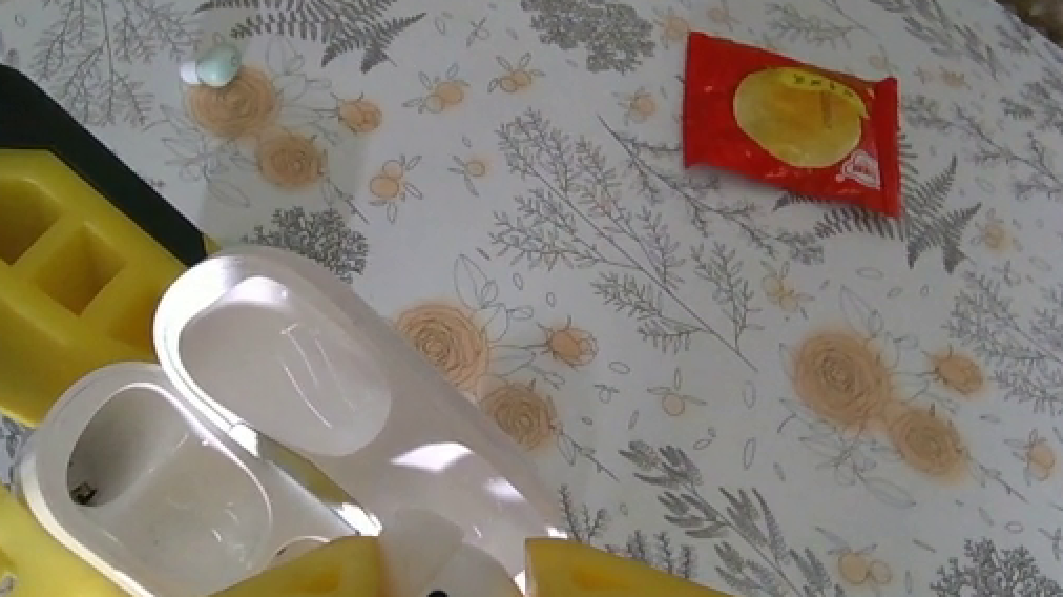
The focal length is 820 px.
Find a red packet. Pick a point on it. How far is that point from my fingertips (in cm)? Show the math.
Where the fingertips would meet: pixel (455, 579), depth ≈ 9.3 cm
Red packet: pixel (790, 125), depth ≈ 38.2 cm
Ahead = object depth - fingertip depth = 38.2 - 9.3 = 28.9 cm
Right of the fingertips ≈ 16.0 cm
Down from the fingertips ≈ -10.2 cm
Distance = √(ahead² + right² + down²) = √(28.9² + 16.0² + (-10.2)²) = 34.6 cm
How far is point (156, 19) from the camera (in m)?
0.39
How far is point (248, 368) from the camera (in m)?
0.10
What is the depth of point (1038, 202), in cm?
40.6
